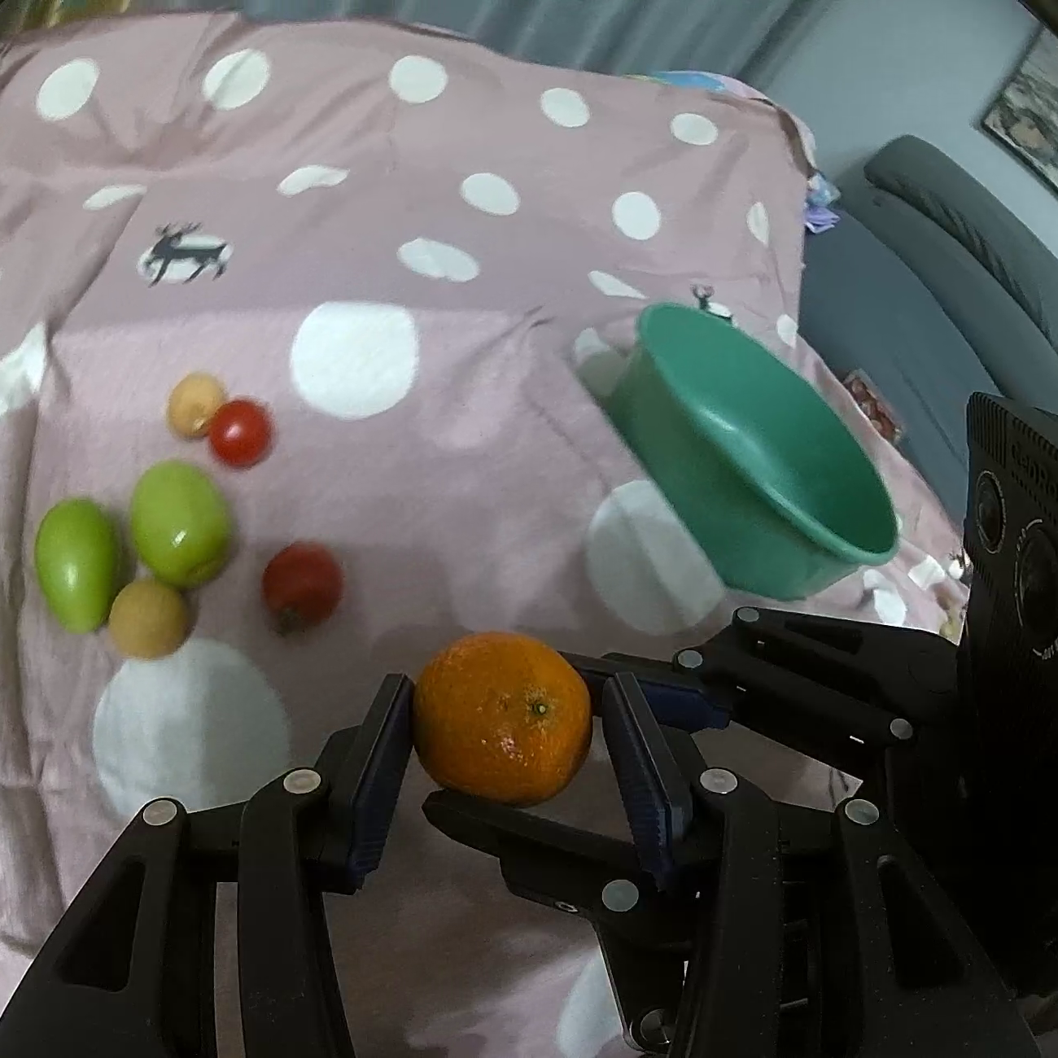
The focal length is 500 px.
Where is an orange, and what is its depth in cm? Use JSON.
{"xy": [500, 706], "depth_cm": 10.1}
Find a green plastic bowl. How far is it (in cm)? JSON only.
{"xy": [753, 512], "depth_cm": 20.2}
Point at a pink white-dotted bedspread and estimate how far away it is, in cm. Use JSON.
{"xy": [436, 233], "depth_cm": 37.6}
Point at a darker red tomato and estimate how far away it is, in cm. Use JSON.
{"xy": [242, 424], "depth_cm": 17.6}
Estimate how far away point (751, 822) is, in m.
0.064
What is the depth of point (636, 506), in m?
0.226
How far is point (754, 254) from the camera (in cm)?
55.3
